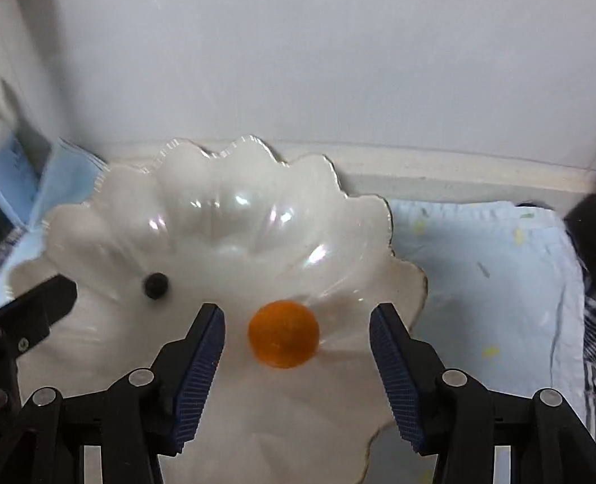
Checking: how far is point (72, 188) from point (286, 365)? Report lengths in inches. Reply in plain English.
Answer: Straight line: 11.1 inches.
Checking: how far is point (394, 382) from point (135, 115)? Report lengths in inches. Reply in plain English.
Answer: Straight line: 11.8 inches.
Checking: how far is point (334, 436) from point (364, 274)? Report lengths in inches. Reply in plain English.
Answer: Straight line: 4.3 inches.
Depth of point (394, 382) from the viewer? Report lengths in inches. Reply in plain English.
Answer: Looks like 3.5 inches.
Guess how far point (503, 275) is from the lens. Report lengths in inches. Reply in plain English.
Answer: Close to 10.1 inches.
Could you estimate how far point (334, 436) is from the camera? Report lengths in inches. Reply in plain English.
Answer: Depth: 6.6 inches.
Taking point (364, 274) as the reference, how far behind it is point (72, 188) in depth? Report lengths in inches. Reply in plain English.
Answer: Point (72, 188) is farther by 3.0 inches.
